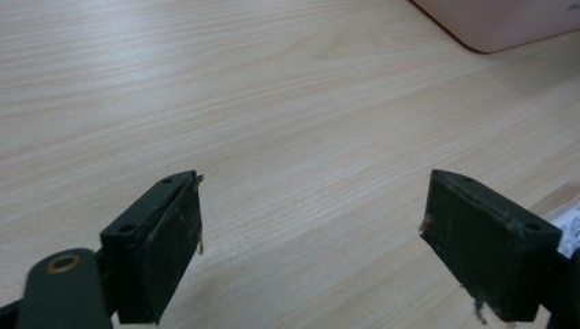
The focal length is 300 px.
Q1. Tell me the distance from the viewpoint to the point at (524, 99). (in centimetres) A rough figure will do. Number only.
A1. 23

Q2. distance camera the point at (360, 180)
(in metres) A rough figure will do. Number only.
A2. 0.16

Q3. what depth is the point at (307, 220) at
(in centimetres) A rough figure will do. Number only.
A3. 14

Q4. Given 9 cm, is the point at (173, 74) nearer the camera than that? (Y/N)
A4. N

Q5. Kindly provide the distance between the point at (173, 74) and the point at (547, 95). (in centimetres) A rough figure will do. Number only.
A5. 28

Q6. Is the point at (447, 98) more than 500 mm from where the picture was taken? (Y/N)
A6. N

